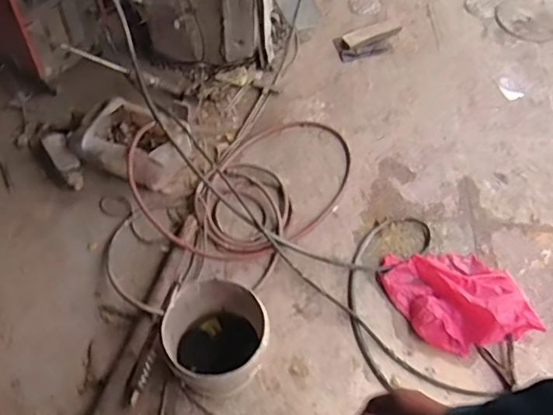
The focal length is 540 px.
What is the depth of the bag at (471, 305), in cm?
156.3
